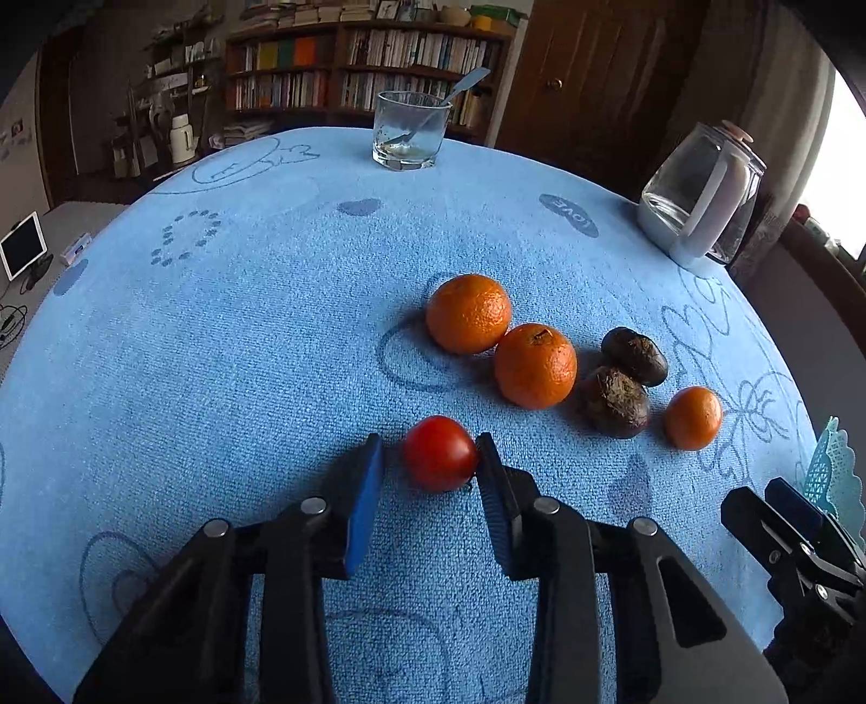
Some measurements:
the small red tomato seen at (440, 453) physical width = 2.5 centimeters
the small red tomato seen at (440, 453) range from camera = 10.7 centimeters
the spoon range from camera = 20.6 centimeters
